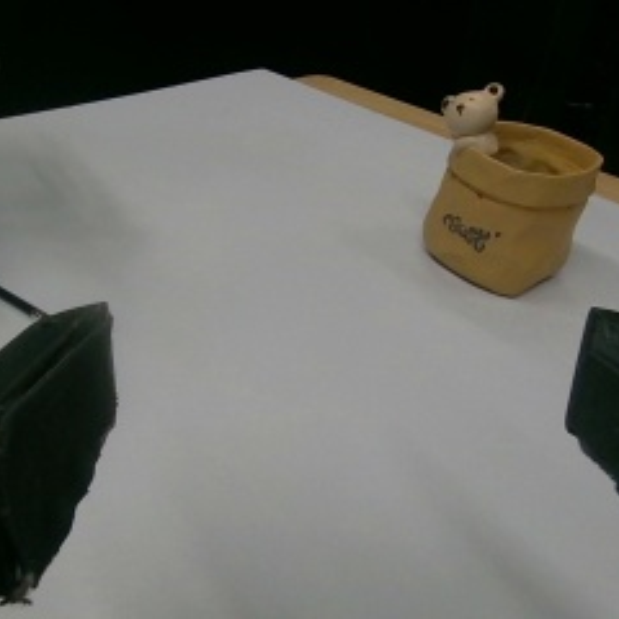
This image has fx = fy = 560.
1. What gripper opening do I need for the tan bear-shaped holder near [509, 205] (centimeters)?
7.5
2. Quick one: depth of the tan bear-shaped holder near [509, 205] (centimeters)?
29.2
